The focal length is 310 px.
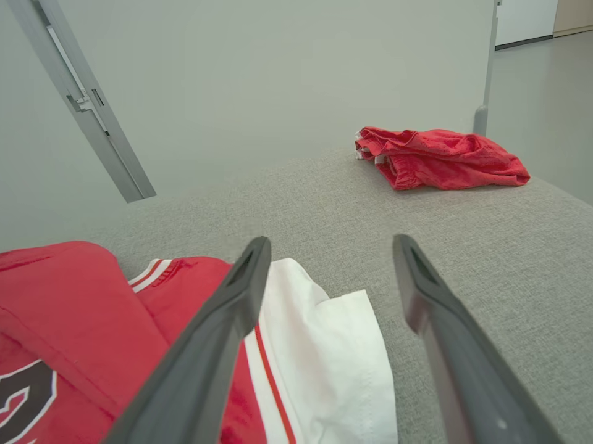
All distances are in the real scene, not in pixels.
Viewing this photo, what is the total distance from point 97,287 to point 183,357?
205mm

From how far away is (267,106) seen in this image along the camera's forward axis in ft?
2.423

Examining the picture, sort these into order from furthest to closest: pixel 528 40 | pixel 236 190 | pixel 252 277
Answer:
pixel 528 40, pixel 236 190, pixel 252 277

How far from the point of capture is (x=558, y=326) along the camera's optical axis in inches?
6.94

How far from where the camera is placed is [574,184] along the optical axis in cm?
105.7

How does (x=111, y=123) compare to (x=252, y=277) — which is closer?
(x=252, y=277)

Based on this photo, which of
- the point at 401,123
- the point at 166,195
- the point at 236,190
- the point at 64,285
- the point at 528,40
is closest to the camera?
the point at 64,285

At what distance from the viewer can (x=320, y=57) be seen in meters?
0.708

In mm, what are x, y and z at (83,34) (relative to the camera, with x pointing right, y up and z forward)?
(-414, 364, 600)

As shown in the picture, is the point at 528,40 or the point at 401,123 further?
the point at 528,40

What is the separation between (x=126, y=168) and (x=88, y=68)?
0.713ft

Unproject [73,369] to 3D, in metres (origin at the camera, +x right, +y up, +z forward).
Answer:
(-0.131, -0.087, 0.185)

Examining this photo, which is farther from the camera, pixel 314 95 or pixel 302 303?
pixel 314 95

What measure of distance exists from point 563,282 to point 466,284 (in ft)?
0.224

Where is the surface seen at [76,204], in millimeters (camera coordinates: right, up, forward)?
(-529, 42, 761)

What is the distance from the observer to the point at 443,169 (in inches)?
12.03

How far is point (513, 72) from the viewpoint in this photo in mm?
2242

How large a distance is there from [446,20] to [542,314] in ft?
2.662

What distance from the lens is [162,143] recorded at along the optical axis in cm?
73.3

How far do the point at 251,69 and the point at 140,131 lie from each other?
287 millimetres

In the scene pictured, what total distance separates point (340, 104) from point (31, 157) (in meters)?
0.718

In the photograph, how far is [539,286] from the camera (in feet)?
0.660

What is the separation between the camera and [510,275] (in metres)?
0.213
